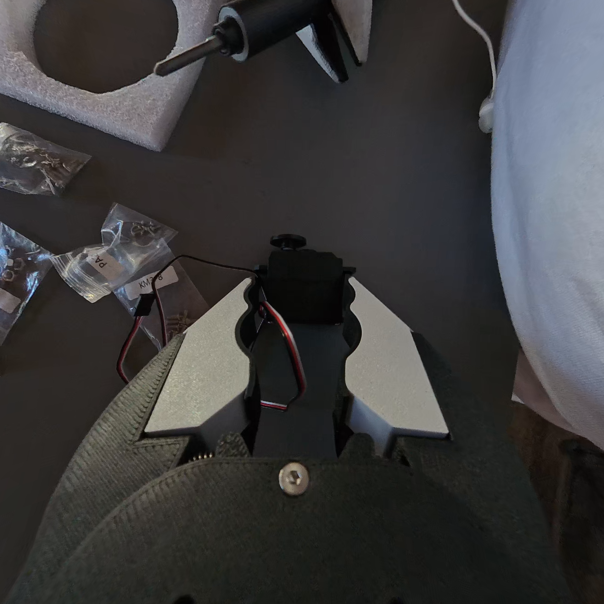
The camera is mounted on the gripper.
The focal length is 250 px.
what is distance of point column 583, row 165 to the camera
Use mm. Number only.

108

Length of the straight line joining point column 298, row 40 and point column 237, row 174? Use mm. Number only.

97

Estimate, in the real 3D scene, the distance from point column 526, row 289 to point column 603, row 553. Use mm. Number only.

2078

